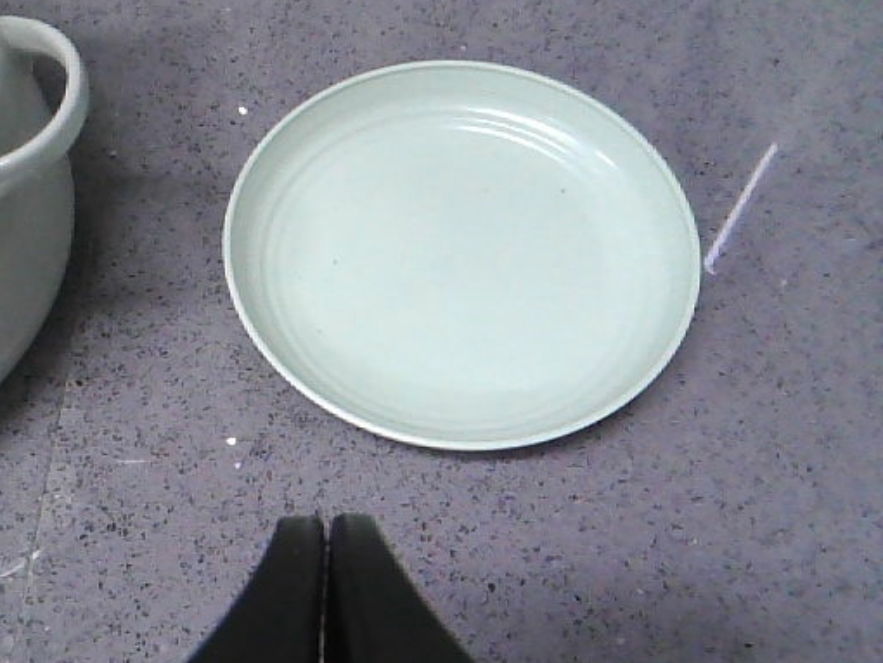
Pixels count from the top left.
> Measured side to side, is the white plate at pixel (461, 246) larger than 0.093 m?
Yes.
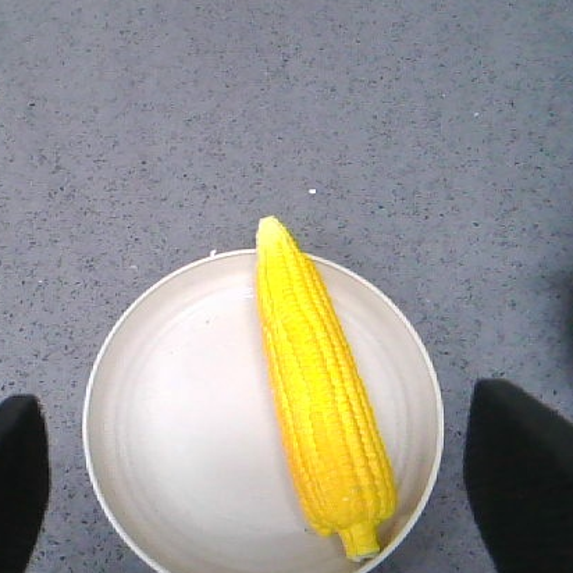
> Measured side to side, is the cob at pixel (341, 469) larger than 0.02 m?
Yes.
